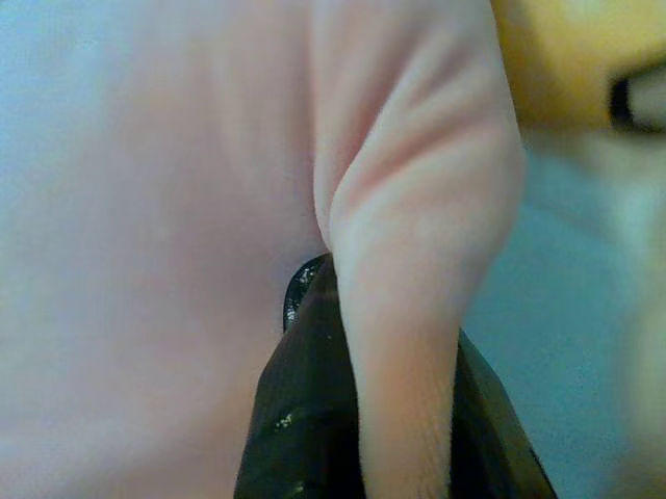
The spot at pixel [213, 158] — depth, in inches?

About 4 in.

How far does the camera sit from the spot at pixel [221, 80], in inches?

About 4 in.

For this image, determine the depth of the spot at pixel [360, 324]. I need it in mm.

About 62 mm.

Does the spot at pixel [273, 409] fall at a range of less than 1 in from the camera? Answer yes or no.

No.

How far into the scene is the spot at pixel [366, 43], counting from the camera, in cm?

About 8 cm.

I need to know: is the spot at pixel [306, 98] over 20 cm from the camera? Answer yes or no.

No.

